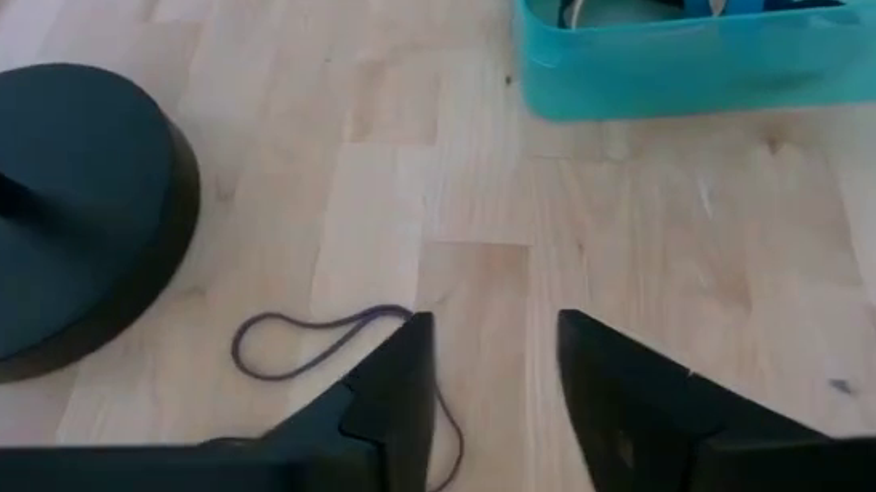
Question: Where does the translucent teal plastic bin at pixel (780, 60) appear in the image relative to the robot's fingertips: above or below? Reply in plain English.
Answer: In the image, the translucent teal plastic bin at pixel (780, 60) is above the robot's fingertips.

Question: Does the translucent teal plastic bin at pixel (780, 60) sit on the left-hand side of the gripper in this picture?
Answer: no

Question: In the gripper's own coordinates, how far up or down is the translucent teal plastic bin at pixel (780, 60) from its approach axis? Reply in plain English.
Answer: You'd move 5.1 centimetres up.

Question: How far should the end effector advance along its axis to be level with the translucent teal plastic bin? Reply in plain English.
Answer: About 14.4 centimetres along the axis.

